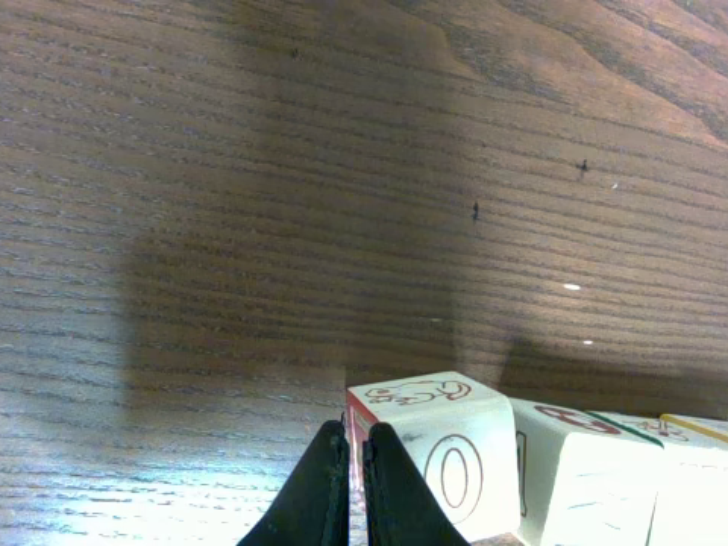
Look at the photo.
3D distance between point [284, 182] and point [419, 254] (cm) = 4.0
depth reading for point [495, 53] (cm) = 13.6
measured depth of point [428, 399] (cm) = 11.0
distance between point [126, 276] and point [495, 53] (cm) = 11.2
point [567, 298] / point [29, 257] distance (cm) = 13.8
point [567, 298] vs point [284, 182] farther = point [567, 298]
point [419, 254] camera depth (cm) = 13.1
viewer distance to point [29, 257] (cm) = 10.4
